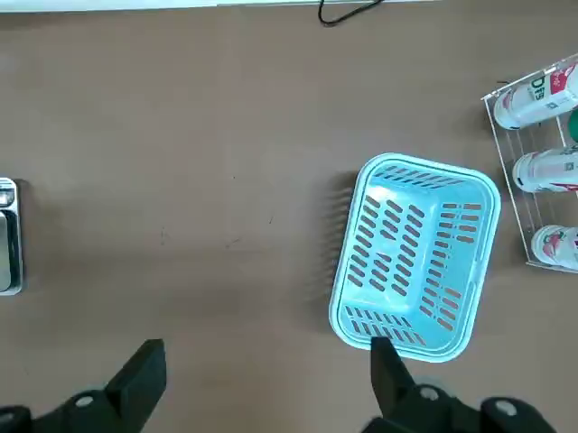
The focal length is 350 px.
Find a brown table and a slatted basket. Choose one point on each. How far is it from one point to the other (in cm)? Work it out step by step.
Brown table: pixel (209, 207), depth: about 61.7 cm
Slatted basket: pixel (414, 257), depth: about 62.6 cm
Gap across the image: about 37.8 cm
Depth gap = 62.6 - 61.7 = 0.9 cm
Straight-line distance = sqrt(gap across the image^2 + depth gap^2) = sqrt(37.8^2 + 0.9^2) = 37.8 cm
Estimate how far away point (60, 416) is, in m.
0.093
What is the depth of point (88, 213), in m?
0.616
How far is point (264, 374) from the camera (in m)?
0.633
